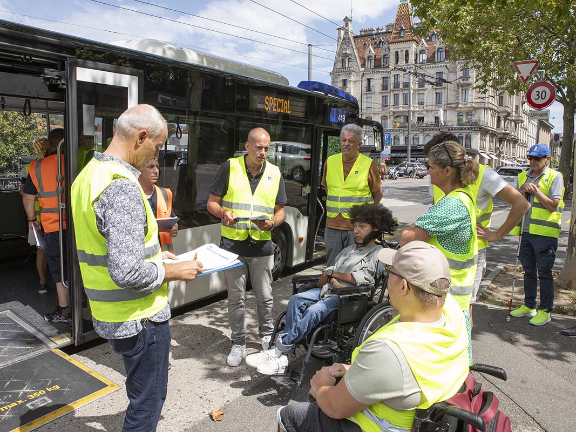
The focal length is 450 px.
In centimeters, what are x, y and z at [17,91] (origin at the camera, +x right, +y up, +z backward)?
(-358, 164, -585)

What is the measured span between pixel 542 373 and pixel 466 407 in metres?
2.76

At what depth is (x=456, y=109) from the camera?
253ft

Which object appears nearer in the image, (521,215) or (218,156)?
(521,215)

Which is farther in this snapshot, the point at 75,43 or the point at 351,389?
the point at 75,43

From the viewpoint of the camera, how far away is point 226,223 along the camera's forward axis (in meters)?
4.08

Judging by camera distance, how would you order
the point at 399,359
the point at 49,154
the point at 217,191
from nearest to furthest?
the point at 399,359
the point at 217,191
the point at 49,154

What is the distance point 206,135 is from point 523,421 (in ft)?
13.4

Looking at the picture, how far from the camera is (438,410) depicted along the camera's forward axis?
1852 millimetres

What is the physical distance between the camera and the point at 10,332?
4.41 metres

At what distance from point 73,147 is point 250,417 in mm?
2596

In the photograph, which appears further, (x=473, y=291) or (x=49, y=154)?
(x=49, y=154)

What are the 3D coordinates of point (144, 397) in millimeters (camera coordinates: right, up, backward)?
(-711, -896, -2208)

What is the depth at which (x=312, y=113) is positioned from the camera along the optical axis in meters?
6.97

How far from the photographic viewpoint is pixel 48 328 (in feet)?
14.8

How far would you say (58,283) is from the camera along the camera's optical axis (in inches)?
181

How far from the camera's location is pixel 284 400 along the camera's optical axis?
3.58 m

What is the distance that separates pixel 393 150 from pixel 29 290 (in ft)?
237

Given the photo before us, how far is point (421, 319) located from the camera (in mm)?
1896

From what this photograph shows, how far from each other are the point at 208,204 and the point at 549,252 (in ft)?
13.2

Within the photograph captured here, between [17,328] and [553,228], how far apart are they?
5.97m

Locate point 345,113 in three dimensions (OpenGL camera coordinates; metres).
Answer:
(0.98, 1.77, -7.78)

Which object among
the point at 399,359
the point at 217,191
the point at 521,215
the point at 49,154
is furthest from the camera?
the point at 49,154
